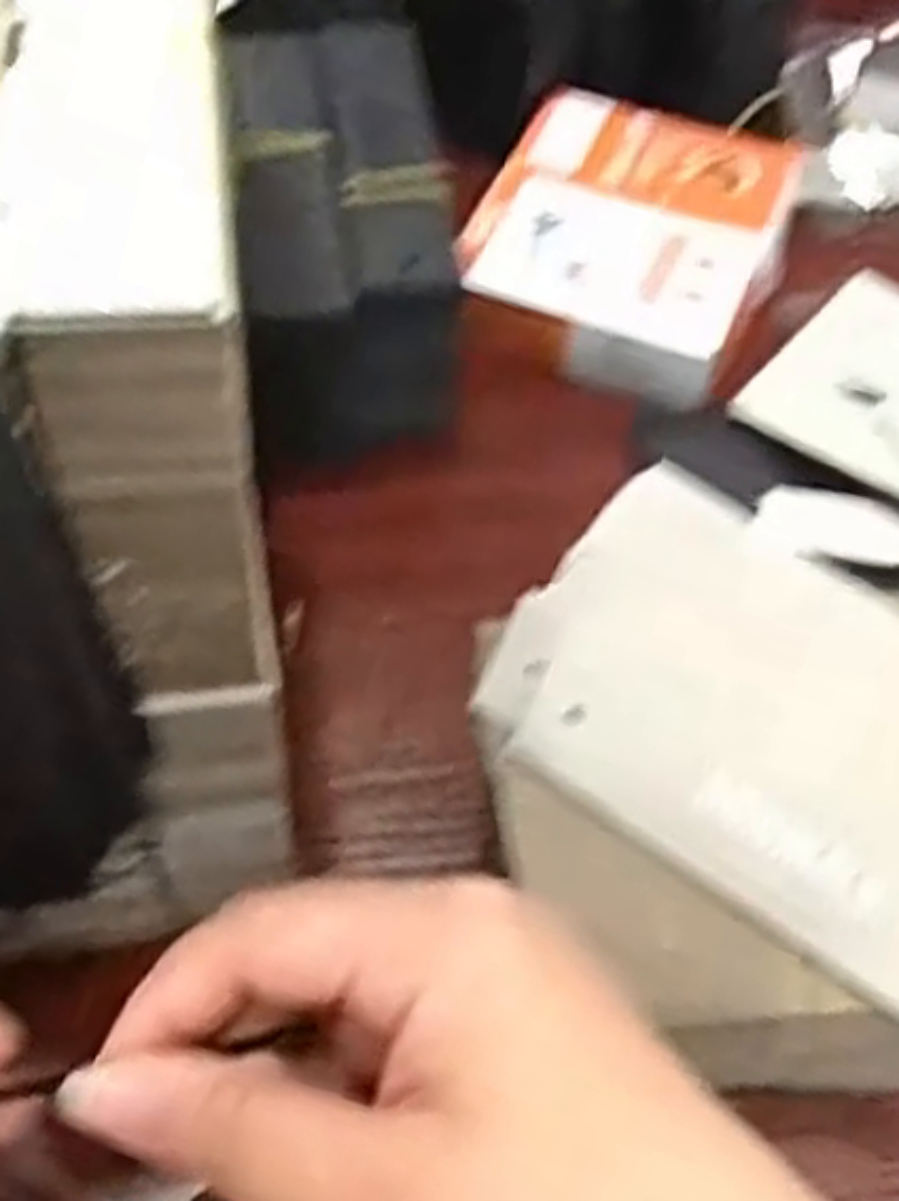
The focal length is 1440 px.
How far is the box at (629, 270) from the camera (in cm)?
50.7
